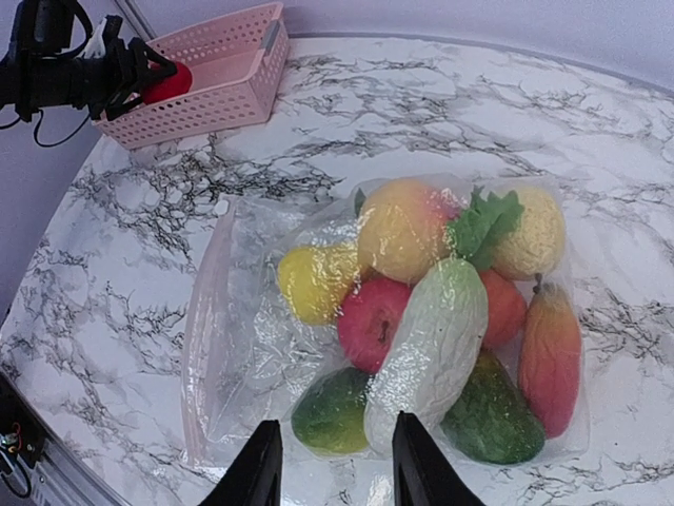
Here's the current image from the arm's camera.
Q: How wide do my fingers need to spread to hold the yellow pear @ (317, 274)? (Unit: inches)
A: 2.2 inches
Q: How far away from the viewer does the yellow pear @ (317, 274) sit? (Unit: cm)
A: 27.2 centimetres
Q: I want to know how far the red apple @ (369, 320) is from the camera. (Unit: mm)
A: 256 millimetres
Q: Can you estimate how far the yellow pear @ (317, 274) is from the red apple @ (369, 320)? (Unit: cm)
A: 5.2 centimetres
